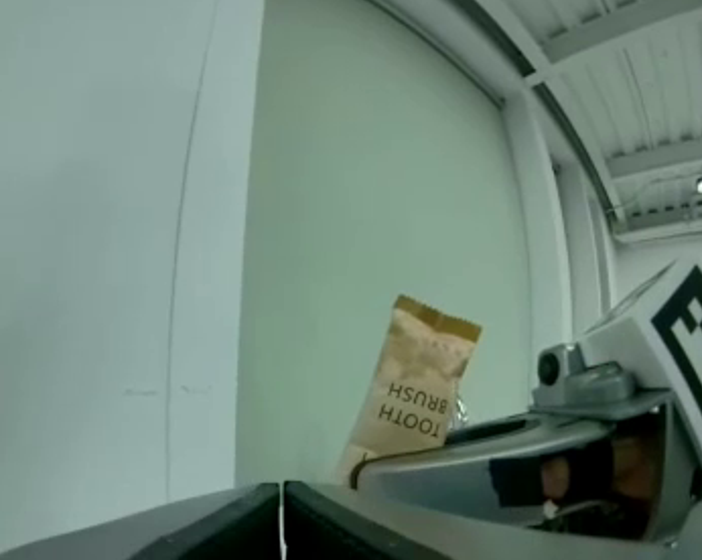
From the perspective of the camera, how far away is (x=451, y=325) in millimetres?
144

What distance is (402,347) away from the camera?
139 mm

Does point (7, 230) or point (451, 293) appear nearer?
point (7, 230)

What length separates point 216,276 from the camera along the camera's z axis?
37.7cm

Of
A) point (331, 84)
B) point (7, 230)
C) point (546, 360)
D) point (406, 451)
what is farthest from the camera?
point (331, 84)

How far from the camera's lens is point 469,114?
144.8cm

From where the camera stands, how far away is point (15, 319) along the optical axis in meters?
0.21

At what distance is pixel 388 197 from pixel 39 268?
812 millimetres

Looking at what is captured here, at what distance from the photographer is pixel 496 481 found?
0.09 metres

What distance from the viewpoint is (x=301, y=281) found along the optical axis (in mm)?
643

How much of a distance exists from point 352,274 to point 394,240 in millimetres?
197

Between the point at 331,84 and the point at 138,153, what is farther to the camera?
the point at 331,84

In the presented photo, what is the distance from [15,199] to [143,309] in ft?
0.71

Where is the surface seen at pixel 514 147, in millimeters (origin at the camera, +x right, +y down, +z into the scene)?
(947, -778, 1720)

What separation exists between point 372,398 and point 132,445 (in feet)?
1.07

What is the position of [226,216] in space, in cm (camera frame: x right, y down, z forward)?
(-16.8, -9.4, 40.4)

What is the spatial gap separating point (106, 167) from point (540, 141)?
202.2cm

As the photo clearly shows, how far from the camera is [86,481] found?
0.22 m

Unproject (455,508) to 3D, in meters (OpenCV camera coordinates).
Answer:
(0.041, 0.078, 0.091)

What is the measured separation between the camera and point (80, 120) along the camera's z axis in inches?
11.76

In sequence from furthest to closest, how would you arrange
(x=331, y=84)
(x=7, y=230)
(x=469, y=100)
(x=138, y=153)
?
(x=469, y=100)
(x=331, y=84)
(x=138, y=153)
(x=7, y=230)

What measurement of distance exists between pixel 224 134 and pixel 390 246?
527 millimetres
